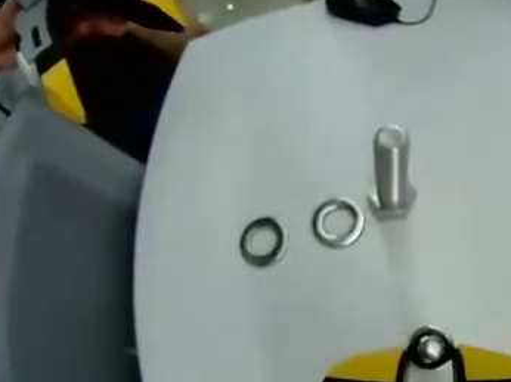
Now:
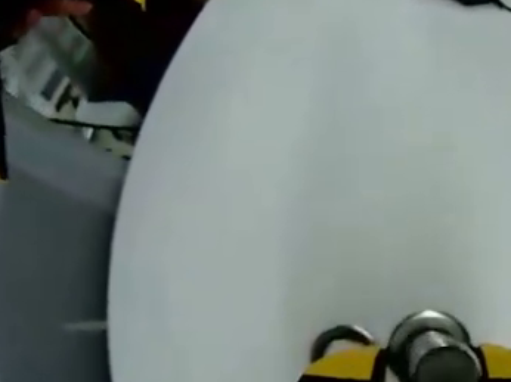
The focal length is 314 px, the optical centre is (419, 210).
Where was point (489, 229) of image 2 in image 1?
[413, 134]
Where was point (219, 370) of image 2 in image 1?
[245, 265]
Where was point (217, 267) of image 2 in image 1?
[239, 197]
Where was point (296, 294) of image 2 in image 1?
[299, 193]
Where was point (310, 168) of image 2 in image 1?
[296, 128]
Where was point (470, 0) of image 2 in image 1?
[377, 22]
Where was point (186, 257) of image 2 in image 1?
[212, 200]
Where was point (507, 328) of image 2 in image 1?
[439, 182]
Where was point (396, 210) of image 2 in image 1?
[354, 136]
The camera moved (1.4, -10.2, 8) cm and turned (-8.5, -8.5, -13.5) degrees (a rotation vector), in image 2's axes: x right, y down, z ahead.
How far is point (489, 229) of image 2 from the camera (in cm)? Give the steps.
In image 1: (413, 134)
Lens distortion: small
Corrected for the turn = (413, 134) rotated by (8.5, 8.5, 13.5) degrees = (485, 88)
Parallax in y = 88 - 229 = -141 px
Pixels from centre = 88 - 210 = -122 px
Depth = (focal length * move down - pixels from centre * move ahead) / parallax = (314 * (-10.2) - (-122) * 8) / (-141) = (-3202.8 - (-976)) / (-141) = -2226.8 / (-141) = 15.8 cm
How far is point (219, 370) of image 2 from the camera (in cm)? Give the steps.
In image 1: (245, 265)
Lens distortion: too large to triangulate
Depth ≈ 12.5 cm
